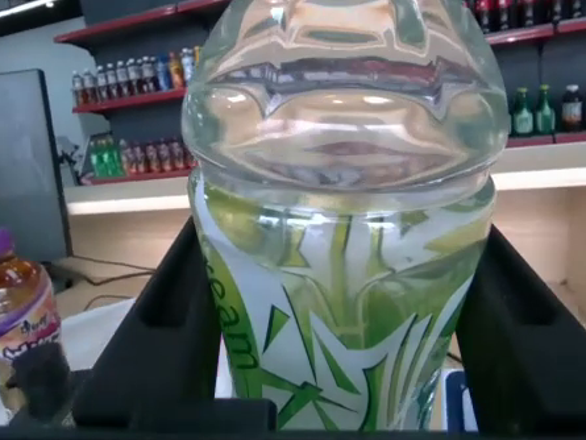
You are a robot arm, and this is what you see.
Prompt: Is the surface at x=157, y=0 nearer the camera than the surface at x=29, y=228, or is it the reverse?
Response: surface at x=29, y=228

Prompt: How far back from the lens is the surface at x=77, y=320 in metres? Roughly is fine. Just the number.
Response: 0.44

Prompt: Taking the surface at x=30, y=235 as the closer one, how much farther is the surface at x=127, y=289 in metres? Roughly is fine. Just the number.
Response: 0.11

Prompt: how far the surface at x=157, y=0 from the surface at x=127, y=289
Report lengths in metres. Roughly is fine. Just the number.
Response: 1.81

